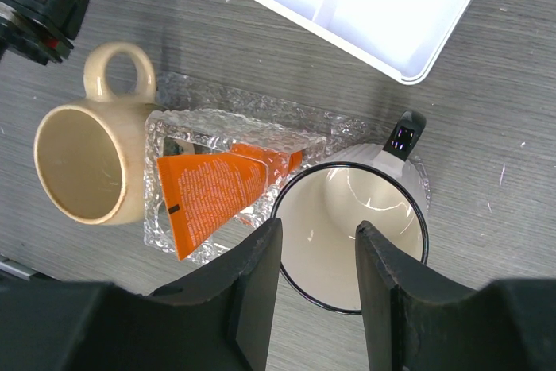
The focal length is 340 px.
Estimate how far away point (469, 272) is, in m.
0.27
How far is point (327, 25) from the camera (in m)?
0.25
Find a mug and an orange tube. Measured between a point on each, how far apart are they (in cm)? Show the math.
Mug: pixel (90, 138), depth ≈ 27.5 cm
Orange tube: pixel (214, 183), depth ≈ 17.0 cm
Gap in the image plane ≈ 14.0 cm
Depth gap = 27.5 − 17.0 = 10.5 cm
Straight-line distance = √(gap in the image plane² + depth gap²) = √(14.0² + 10.5²) = 17.5 cm
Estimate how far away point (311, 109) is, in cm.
27.7
